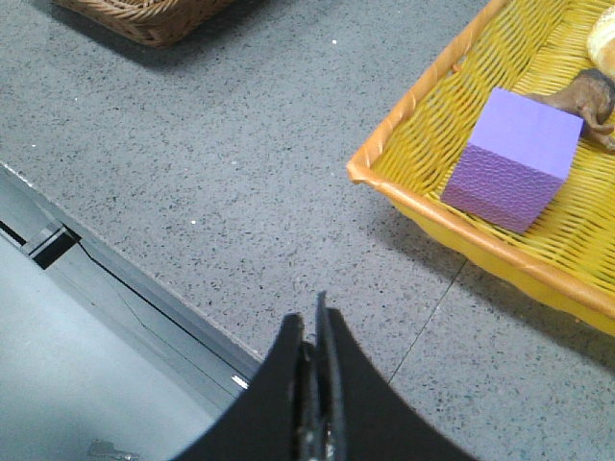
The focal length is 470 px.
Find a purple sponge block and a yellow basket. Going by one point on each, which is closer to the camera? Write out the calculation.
Purple sponge block: pixel (515, 162), depth ≈ 28.2 cm
Yellow basket: pixel (522, 47), depth ≈ 42.1 cm
Compare the depths: 28.2 < 42.1
Answer: purple sponge block
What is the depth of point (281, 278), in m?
0.324
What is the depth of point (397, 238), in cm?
34.0
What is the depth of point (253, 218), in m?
0.352
